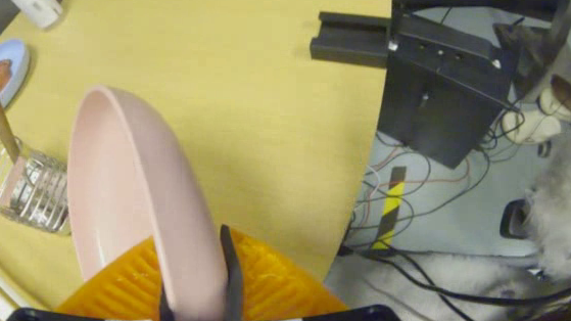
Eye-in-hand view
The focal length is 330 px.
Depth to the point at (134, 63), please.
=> 36.5 centimeters
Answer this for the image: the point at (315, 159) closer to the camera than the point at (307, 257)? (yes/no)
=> No
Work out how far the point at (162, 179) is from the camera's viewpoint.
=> 10.0 centimeters
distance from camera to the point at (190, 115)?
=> 30.9 centimeters
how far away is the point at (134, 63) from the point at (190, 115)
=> 13.9 centimeters
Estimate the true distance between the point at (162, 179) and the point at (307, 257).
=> 15.9 centimeters
